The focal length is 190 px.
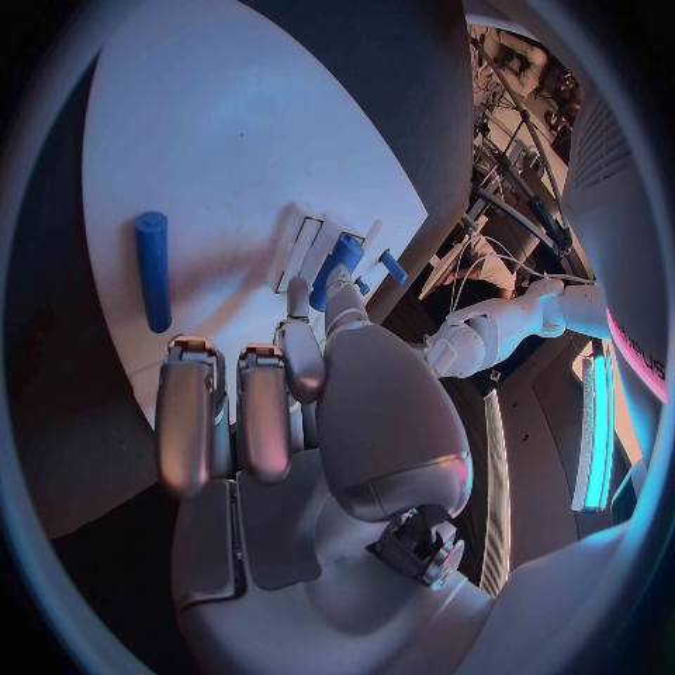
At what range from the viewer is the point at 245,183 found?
0.079 m

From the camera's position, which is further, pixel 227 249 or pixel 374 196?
pixel 374 196

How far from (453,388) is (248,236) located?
222.8 cm

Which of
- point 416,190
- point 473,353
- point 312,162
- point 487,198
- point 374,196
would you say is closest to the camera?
point 312,162

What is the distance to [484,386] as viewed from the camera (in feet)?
7.269

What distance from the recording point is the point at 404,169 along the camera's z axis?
156 mm

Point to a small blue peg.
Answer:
(360, 284)

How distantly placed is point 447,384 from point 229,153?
7.055 feet

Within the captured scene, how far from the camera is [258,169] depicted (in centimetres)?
7.8

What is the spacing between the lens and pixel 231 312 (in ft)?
0.441

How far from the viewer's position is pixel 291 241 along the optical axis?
0.118 meters

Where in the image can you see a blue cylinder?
[152, 269]

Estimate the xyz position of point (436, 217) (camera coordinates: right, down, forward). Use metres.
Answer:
(0.218, -0.200, 0.330)

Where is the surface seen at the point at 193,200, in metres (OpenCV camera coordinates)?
(-0.064, -0.051, 0.065)

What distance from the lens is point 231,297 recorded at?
0.408ft

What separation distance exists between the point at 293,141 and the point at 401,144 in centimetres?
11.0

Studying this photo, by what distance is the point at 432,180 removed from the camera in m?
0.211

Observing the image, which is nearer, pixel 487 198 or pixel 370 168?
pixel 370 168

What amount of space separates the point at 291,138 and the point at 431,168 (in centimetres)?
20.5
